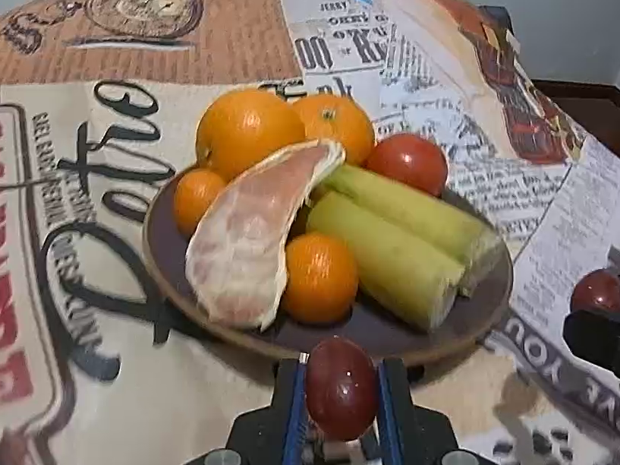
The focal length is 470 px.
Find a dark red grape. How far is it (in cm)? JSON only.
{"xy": [341, 388], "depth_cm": 10.9}
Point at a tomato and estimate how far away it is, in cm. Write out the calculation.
Position in the image: (407, 163)
Edge pixels: (375, 145), (448, 174)
Span in pixels = √((448 - 375)² + (174 - 145)²) = 79 px
Real span ≈ 4.7 cm
Depth = focal length × real span / span in pixels = 470 × 4.7 / 79 = 28.0 cm
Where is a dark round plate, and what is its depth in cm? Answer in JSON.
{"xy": [484, 296], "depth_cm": 22.1}
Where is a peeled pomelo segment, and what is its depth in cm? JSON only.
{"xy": [251, 236], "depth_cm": 18.8}
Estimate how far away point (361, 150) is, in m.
0.277
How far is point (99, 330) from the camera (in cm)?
18.6
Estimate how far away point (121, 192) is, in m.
0.266
